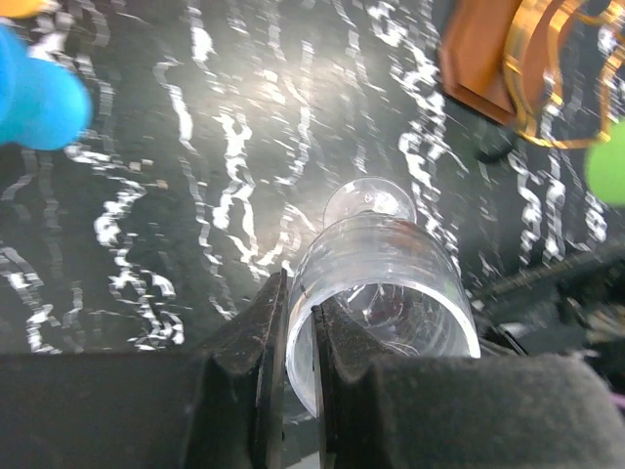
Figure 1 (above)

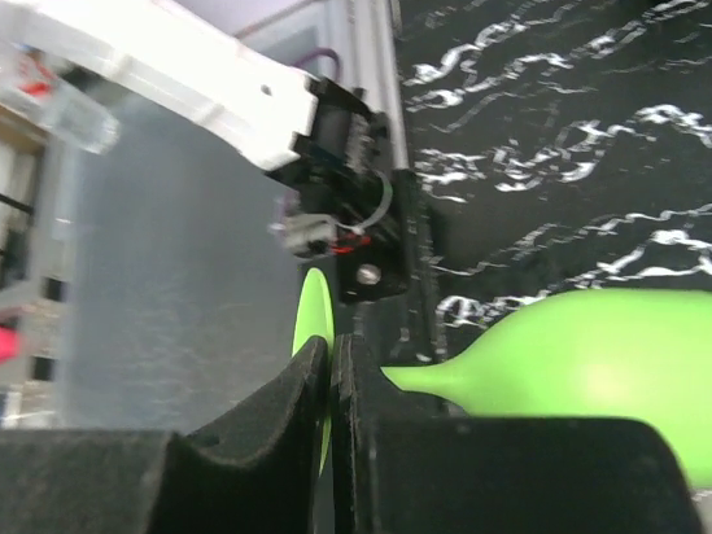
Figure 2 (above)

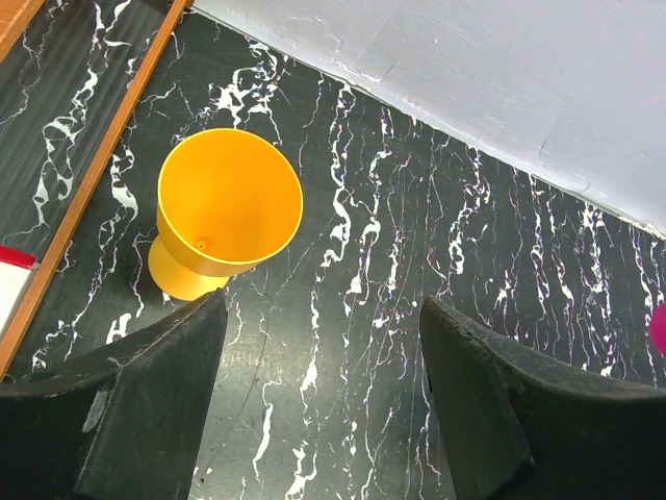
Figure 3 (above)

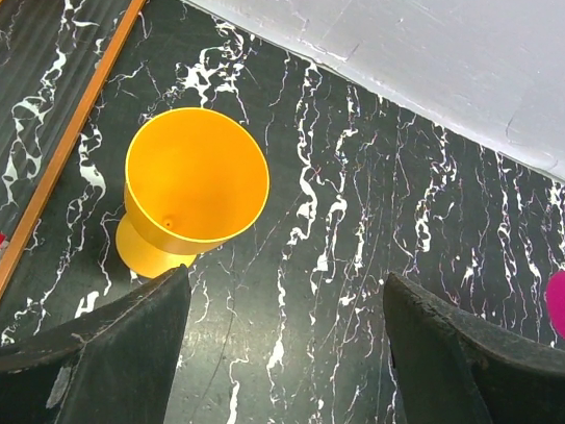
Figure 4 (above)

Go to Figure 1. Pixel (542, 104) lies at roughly 0.452 meters from the camera.
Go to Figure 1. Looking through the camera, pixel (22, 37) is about 0.311 meters away.
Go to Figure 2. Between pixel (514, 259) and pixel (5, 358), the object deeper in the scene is pixel (5, 358).
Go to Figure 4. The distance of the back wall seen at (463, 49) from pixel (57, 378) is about 0.554 meters.
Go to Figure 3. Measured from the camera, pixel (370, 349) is 0.436 meters away.
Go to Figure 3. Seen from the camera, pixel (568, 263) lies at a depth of 0.626 meters.
